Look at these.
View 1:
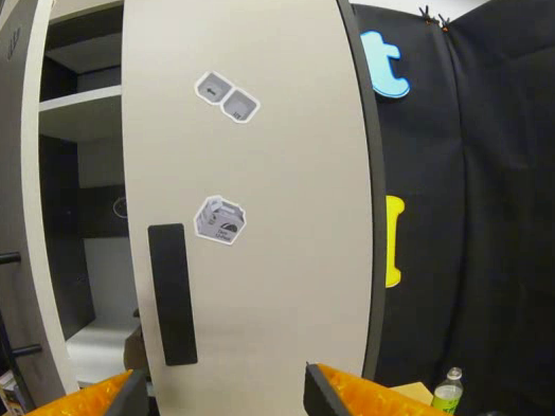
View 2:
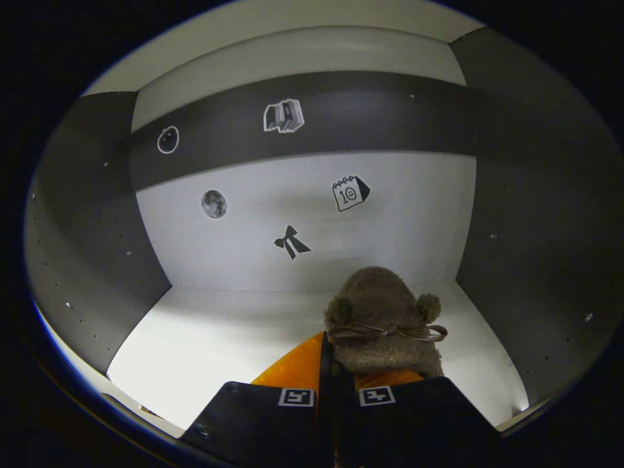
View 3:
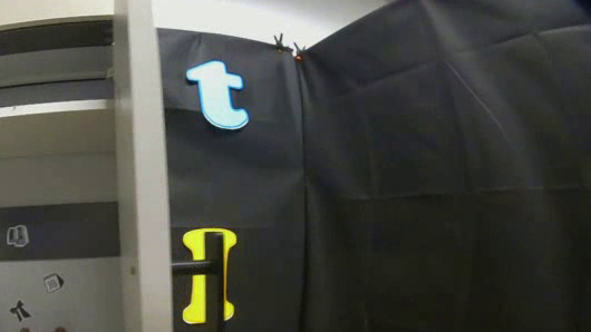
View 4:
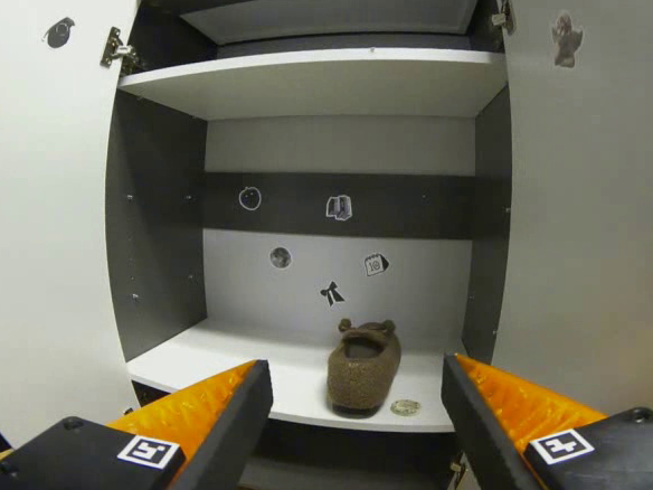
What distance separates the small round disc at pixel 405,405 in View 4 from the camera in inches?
16.6
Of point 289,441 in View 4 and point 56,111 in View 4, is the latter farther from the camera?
no
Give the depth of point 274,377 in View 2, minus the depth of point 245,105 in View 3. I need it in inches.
-49.2
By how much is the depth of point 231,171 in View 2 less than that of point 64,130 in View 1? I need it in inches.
11.0
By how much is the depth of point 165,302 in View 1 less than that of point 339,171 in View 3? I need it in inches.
36.5
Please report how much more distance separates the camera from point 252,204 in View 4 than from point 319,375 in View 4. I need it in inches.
6.3
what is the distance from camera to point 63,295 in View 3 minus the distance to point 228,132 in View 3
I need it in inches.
-27.8
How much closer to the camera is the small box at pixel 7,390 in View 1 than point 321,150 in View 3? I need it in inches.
37.2
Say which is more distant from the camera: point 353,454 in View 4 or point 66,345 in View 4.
point 353,454 in View 4
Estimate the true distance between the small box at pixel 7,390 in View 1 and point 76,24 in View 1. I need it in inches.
28.8
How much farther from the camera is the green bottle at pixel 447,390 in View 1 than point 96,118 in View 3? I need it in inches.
4.7
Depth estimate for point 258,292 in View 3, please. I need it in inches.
45.0
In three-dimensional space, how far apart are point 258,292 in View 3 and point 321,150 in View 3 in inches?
24.0
